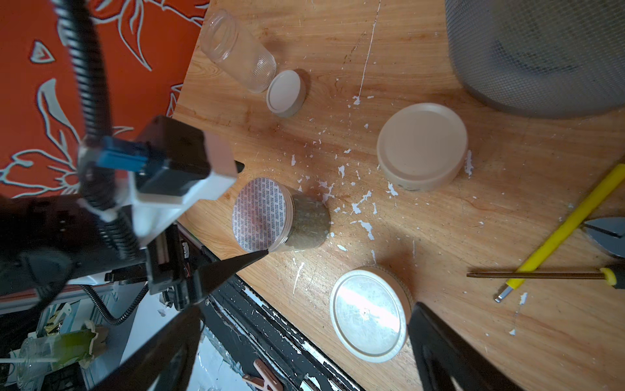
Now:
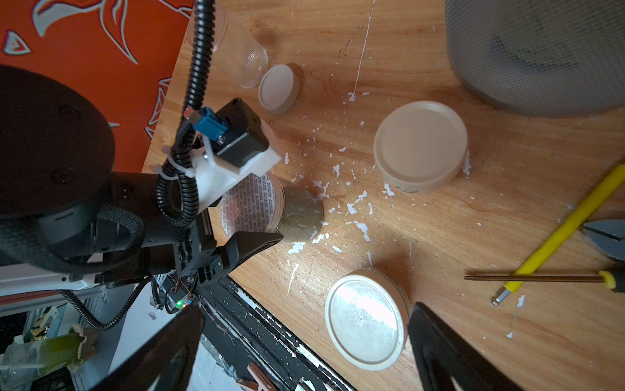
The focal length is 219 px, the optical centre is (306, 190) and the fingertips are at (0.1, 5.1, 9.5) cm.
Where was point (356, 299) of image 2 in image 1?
[359, 294]
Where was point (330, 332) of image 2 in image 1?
[334, 326]
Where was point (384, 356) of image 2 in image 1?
[387, 349]
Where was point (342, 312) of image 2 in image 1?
[347, 307]
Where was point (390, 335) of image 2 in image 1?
[393, 327]
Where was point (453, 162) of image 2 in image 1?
[453, 161]
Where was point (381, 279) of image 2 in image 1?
[384, 275]
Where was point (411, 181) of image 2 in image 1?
[413, 180]
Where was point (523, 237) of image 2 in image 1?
[524, 235]
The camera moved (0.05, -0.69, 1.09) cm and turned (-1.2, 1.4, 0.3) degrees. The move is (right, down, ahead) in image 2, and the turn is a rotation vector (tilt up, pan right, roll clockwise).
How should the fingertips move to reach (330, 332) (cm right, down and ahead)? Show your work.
In image 1: (334, 326)
Lens distortion: small
Without the rotation = (334, 326) rotated by (1.2, -1.4, -0.3) degrees = (329, 319)
Disparity in y = 319 - 332 = -13 px
Pixels from centre = 319 - 190 = 129 px
Depth = (focal length * move down - pixels from centre * move ahead) / disparity = (219 * (-0.69) - 129 * 1.09) / (-13) = (-151.11 - 140.61) / (-13) = -291.72 / (-13) = 22.4 cm
Right of the camera ~ 2.5 cm
Down from the camera ~ 13.5 cm
Offset = (right, down, depth) - fingertips = (2.5, 13.5, 22.4) - (0.1, 5.1, 9.5) = (2.4, 8.4, 12.9) cm
Between the fingers? no
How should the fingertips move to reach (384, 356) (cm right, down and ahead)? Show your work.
In image 1: (387, 349)
Lens distortion: small
Without the rotation = (387, 349) rotated by (1.2, -1.4, -0.3) degrees = (381, 340)
Disparity in y = 340 - 356 = -16 px
Pixels from centre = 340 - 190 = 150 px
Depth = (focal length * move down - pixels from centre * move ahead) / disparity = (219 * (-0.69) - 150 * 1.09) / (-16) = (-151.11 - 163.5) / (-16) = -314.61 / (-16) = 19.7 cm
Right of the camera ~ 7.1 cm
Down from the camera ~ 14.0 cm
Offset = (right, down, depth) - fingertips = (7.1, 14.0, 19.7) - (0.1, 5.1, 9.5) = (7.0, 8.9, 10.2) cm
Between the fingers? no
